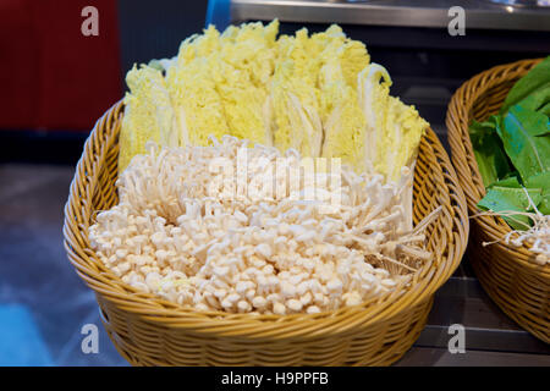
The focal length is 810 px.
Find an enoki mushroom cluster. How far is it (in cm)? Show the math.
Position in the image: (258, 230)
Endpoints: (97, 218), (424, 242)
Size in pixels = √((424 − 97)² + (242 − 218)²) = 328 px
Real size ≈ 29.7 cm
Distance = focal length × real size / size in pixels = 810 × 29.7 / 328 = 73.3 cm
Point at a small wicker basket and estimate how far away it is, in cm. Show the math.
Position in the image: (262, 334)
Endpoints: (78, 271), (434, 290)
Size in pixels = √((434 − 78)² + (290 − 271)²) = 357 px
Real size ≈ 30.3 cm
Distance = focal length × real size / size in pixels = 810 × 30.3 / 357 = 68.7 cm
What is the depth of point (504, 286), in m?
0.783
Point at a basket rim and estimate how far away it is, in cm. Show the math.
Position in the image: (262, 320)
Endpoints: (67, 251), (449, 276)
Size in pixels = √((449 − 67)² + (276 − 251)²) = 383 px
Real size ≈ 31.8 cm
Distance = focal length × real size / size in pixels = 810 × 31.8 / 383 = 67.3 cm
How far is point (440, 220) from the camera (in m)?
0.777
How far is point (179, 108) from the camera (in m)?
0.870
